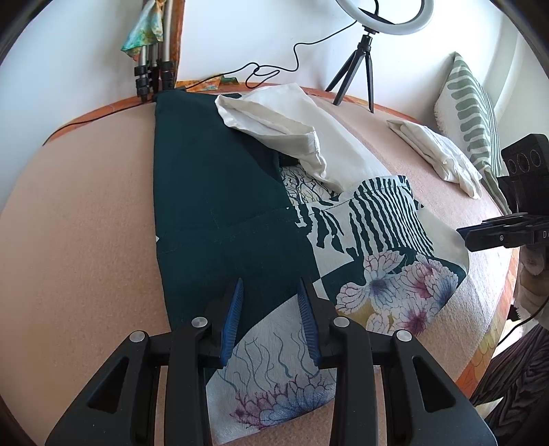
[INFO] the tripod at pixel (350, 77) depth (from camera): 0.352 meters
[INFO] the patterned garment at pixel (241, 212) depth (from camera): 0.155 meters
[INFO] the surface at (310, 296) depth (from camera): 0.097 meters
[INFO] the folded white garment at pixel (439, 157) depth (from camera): 0.283 meters
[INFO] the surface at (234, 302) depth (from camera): 0.095 meters
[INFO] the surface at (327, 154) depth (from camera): 0.219 meters
